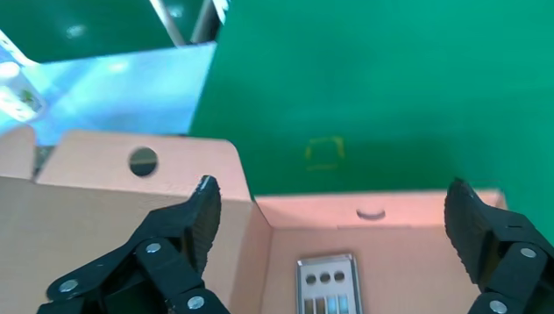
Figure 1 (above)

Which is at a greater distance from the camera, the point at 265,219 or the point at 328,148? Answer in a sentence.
Between the point at 265,219 and the point at 328,148, the more distant from the lens is the point at 328,148.
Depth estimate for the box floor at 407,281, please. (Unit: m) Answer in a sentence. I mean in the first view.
In camera coordinates, the box floor at 407,281 has a depth of 0.274 m.
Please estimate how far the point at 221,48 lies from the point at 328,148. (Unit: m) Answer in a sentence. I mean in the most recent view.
The vector from the point at 221,48 to the point at 328,148 has a length of 0.225 m.
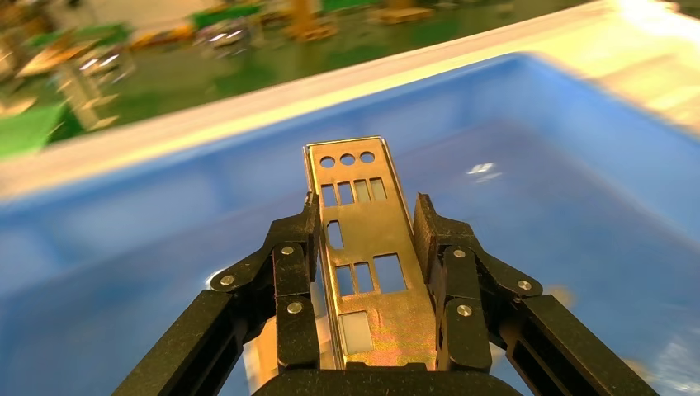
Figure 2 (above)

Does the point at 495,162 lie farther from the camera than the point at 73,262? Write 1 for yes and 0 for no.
1
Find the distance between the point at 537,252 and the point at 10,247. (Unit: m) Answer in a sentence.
The Euclidean distance from the point at 537,252 to the point at 10,247 measures 0.425 m.
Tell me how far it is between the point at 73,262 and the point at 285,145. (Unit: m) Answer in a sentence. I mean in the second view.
The direct distance between the point at 73,262 and the point at 285,145 works out to 0.206 m.
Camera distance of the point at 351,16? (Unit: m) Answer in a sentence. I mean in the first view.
The distance between the camera and the point at 351,16 comes out to 0.483 m.
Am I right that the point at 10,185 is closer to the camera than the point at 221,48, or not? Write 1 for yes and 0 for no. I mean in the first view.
1
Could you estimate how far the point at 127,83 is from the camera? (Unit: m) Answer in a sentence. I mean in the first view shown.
Measured from the camera, the point at 127,83 is 0.698 m away.
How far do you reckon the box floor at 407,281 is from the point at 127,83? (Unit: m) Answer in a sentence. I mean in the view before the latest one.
The Euclidean distance from the box floor at 407,281 to the point at 127,83 measures 0.596 m.
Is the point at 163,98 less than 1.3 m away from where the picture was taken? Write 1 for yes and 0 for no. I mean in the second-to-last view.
1
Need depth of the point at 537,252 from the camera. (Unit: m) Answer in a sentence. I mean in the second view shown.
The estimated depth of the point at 537,252 from the camera is 0.307 m.
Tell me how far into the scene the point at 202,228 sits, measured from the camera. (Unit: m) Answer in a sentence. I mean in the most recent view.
Judging by eye, the point at 202,228 is 0.330 m from the camera.
